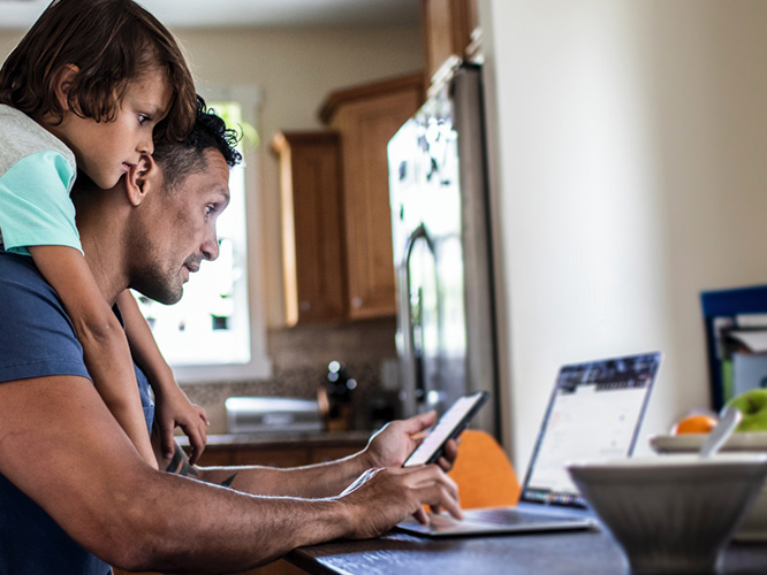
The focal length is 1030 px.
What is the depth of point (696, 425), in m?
1.08
